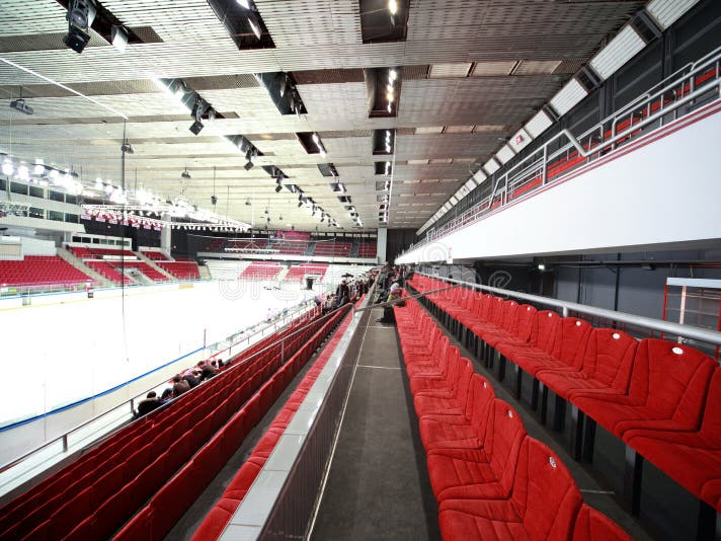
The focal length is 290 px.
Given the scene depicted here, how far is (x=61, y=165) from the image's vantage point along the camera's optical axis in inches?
356

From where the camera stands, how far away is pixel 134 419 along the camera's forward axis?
390cm

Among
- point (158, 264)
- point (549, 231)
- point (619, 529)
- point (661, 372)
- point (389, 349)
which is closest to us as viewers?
point (619, 529)

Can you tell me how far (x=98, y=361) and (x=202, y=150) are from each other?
5.20 metres

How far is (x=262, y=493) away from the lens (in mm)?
931

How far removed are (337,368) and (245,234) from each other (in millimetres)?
30785

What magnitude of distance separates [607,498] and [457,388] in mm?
924

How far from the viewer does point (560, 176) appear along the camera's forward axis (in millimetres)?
2716

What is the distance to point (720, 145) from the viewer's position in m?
1.31

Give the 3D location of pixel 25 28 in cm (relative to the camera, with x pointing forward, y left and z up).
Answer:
(357, 391, 284)

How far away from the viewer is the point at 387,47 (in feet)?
11.3

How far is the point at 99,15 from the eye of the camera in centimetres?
333

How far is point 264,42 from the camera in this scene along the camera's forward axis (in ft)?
11.7

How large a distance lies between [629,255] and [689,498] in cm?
406

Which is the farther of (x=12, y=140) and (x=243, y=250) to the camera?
(x=243, y=250)

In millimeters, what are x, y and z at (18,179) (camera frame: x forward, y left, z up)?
(10226, 11444, 3050)

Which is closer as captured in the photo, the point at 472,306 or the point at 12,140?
the point at 472,306

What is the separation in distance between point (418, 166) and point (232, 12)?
595cm

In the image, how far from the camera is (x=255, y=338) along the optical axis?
8363 millimetres

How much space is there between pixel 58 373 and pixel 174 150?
17.4ft

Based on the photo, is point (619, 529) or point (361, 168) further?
point (361, 168)

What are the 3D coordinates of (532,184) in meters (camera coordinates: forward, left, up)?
(4.86, -2.99, 1.48)

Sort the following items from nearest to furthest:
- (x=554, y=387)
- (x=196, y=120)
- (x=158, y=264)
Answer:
1. (x=554, y=387)
2. (x=196, y=120)
3. (x=158, y=264)
